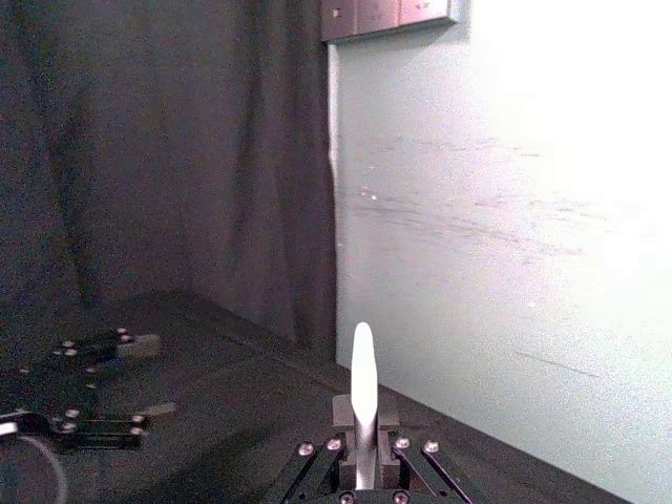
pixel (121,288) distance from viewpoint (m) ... 0.770
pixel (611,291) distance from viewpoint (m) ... 0.593
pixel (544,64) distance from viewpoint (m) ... 0.588
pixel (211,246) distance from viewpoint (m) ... 0.837
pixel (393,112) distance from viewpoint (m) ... 0.764
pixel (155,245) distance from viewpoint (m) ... 0.784
